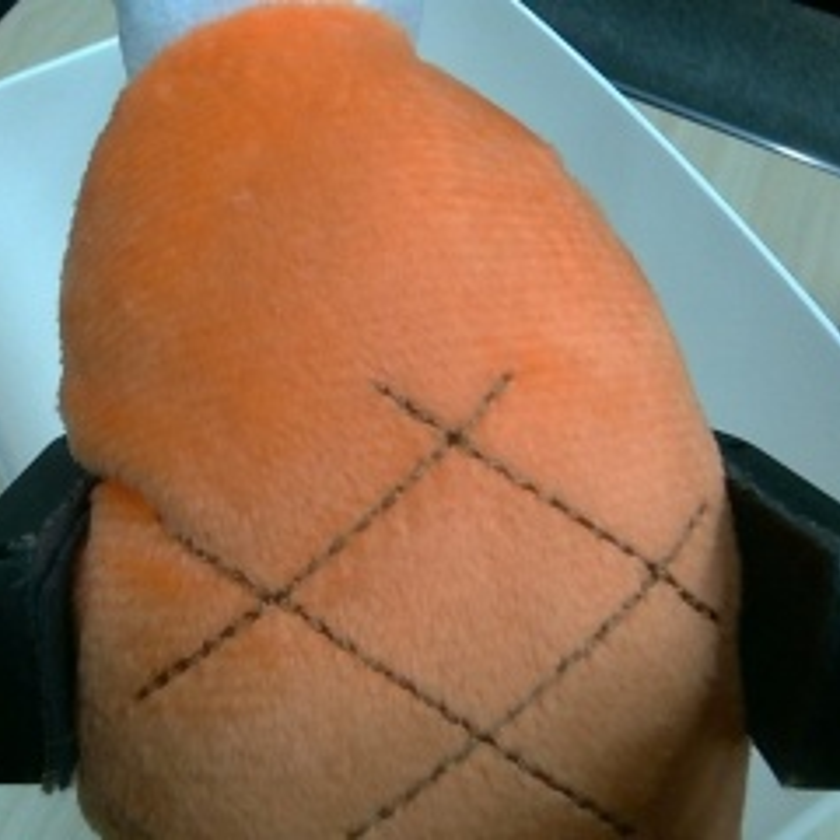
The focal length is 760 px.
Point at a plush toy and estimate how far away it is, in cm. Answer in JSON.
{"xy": [372, 526], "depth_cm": 5.8}
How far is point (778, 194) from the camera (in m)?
0.39
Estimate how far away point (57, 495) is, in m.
0.07
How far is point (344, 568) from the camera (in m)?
0.06
